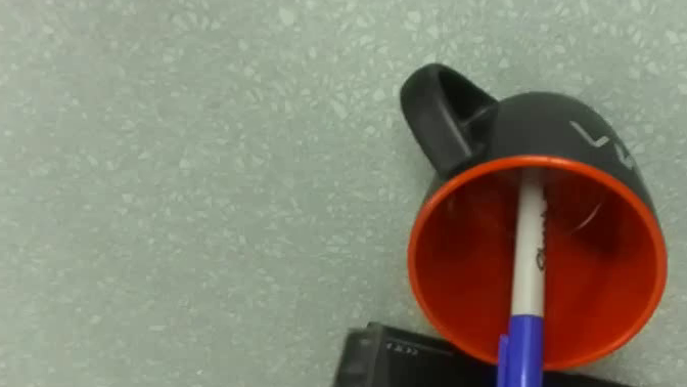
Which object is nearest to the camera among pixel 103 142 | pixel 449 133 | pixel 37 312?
pixel 449 133

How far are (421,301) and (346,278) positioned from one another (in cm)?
11.2

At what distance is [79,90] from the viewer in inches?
14.35

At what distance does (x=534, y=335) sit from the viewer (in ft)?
0.86

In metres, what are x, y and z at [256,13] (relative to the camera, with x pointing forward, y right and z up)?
(0.325, -0.035, 0.073)

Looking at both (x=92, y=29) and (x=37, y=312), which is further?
(x=37, y=312)

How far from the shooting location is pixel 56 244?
0.41 m

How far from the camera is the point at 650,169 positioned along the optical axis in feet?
1.02

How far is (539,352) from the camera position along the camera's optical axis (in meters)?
0.26

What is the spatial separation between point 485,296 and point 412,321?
9.2cm

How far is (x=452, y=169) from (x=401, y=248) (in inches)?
4.60

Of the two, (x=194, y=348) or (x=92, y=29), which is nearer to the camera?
(x=92, y=29)

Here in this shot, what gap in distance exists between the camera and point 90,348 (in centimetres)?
44.3

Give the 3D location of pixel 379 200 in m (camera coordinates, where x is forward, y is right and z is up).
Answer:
(0.351, 0.017, -0.003)

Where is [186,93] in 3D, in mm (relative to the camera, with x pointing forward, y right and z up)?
(351, -68, 44)

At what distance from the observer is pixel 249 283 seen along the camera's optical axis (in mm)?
393

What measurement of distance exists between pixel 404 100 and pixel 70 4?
167mm

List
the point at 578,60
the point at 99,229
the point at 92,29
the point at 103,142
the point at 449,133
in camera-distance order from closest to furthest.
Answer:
the point at 449,133 < the point at 578,60 < the point at 92,29 < the point at 103,142 < the point at 99,229

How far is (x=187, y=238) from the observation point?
15.32 inches

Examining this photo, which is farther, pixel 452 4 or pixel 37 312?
pixel 37 312

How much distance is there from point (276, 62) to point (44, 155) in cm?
13.3

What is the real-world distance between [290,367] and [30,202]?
6.17 inches

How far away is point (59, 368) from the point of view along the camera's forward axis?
1.498ft
